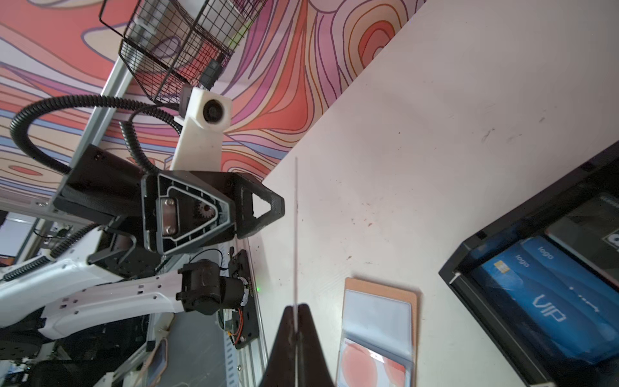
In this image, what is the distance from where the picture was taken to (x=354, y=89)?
51.0 centimetres

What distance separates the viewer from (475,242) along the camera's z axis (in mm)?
206

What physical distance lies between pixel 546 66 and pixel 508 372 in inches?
13.67

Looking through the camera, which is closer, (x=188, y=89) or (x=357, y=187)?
(x=188, y=89)

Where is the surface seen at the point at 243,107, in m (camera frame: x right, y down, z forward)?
(-0.136, -0.204, 0.555)

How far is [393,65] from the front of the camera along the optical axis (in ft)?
1.494

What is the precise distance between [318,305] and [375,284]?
11.5 centimetres

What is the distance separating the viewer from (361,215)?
385 millimetres

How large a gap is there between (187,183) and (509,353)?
12.48 inches

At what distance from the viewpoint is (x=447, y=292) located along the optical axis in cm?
26.9

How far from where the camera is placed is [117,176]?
223 millimetres

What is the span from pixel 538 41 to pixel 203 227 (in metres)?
0.478

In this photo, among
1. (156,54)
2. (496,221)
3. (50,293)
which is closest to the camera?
(496,221)

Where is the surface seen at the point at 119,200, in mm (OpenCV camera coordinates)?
(-181, 7, 221)

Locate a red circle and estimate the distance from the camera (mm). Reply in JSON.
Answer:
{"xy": [368, 362], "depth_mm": 291}

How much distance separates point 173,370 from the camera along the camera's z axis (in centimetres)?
59.4

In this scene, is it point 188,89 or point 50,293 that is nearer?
point 188,89

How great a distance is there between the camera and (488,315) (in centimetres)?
21.2
